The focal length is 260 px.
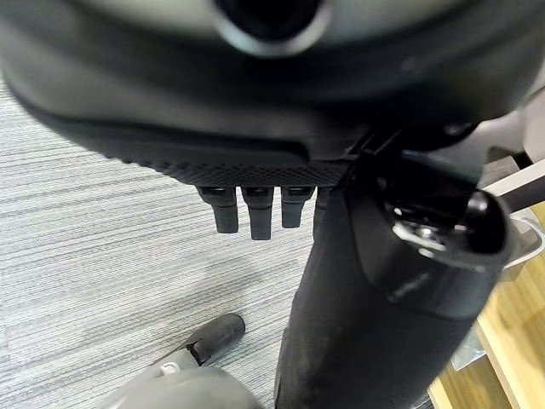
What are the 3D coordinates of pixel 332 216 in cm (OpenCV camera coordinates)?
(1.3, 0.0, 7.0)

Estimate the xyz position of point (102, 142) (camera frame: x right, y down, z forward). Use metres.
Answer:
(-0.043, -0.018, 0.062)

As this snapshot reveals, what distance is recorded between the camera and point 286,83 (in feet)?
0.16

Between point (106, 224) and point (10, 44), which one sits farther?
point (106, 224)

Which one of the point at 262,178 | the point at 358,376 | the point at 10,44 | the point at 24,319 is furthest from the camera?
the point at 24,319

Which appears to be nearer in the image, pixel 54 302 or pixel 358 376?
pixel 358 376

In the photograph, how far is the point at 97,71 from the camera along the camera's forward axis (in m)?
0.05

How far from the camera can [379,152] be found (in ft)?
0.21

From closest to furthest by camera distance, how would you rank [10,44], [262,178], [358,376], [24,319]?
[10,44] → [358,376] → [262,178] → [24,319]

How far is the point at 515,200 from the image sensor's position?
40.1cm

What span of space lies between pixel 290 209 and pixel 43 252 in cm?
58.7

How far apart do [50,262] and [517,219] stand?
2.696 ft

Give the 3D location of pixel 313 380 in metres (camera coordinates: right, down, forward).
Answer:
(0.009, 0.051, 0.081)

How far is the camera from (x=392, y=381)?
65 millimetres

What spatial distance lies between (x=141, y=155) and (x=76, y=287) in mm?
585

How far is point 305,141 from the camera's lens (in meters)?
0.06

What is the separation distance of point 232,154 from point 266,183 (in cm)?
3.1

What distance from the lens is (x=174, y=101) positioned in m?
0.05

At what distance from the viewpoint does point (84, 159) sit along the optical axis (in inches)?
21.85

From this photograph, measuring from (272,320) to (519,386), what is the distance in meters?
0.42

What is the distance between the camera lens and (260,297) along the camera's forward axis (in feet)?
1.90

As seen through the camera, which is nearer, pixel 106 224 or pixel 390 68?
pixel 390 68

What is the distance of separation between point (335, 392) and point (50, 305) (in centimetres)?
62.0
